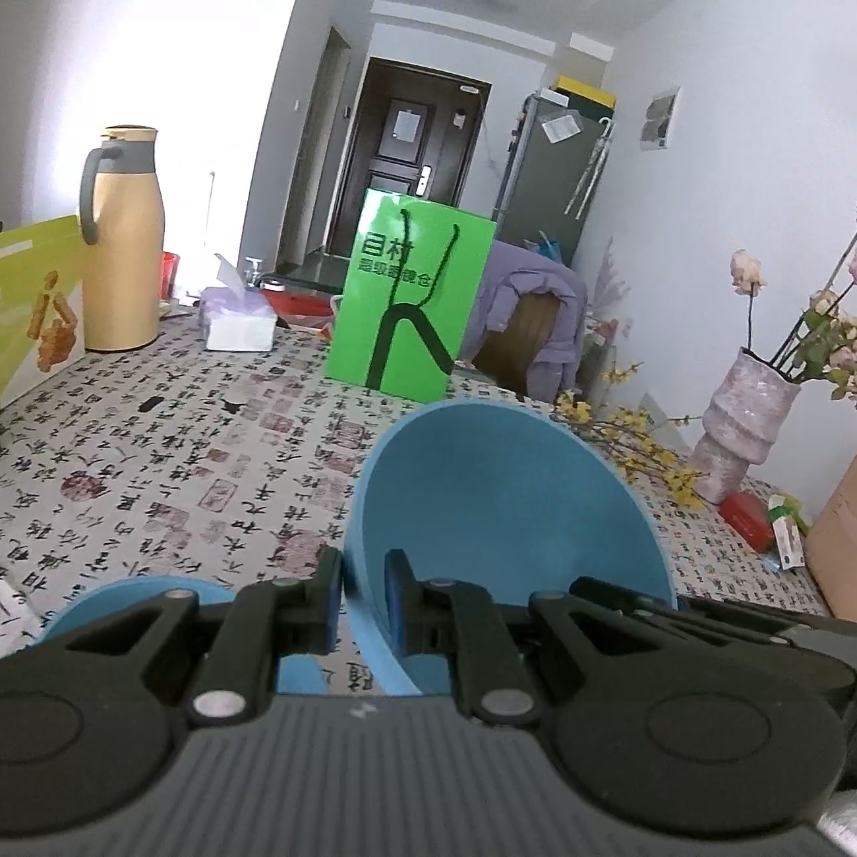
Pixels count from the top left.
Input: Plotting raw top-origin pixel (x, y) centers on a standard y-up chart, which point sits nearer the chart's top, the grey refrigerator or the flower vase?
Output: The flower vase
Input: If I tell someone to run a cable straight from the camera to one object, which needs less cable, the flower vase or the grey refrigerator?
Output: The flower vase
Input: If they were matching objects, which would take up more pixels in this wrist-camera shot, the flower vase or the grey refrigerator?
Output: The flower vase
